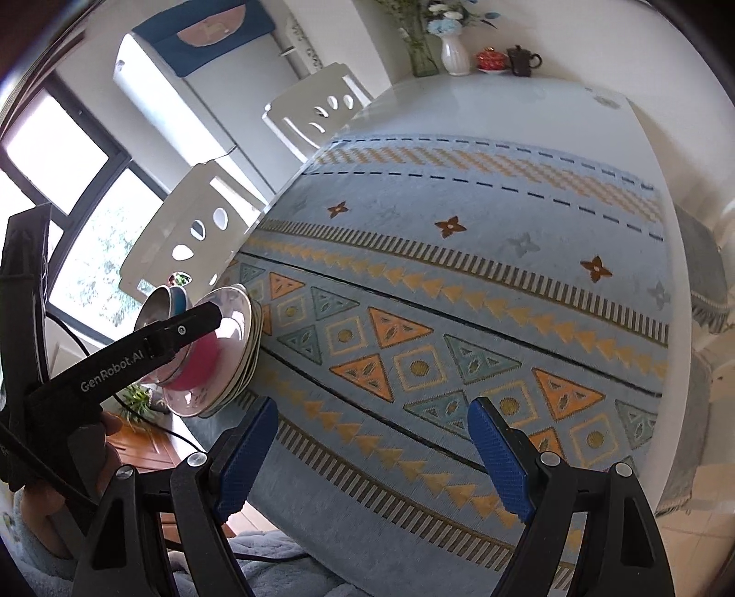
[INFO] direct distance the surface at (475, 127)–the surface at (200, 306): 574 mm
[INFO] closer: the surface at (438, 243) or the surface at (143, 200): the surface at (438, 243)
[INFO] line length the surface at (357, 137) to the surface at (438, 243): 416 mm
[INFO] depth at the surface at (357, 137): 559 mm
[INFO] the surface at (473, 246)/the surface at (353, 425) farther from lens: the surface at (473, 246)
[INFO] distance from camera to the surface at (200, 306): 147 mm
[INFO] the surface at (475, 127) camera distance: 439 mm
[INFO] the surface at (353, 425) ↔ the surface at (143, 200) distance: 1823 mm
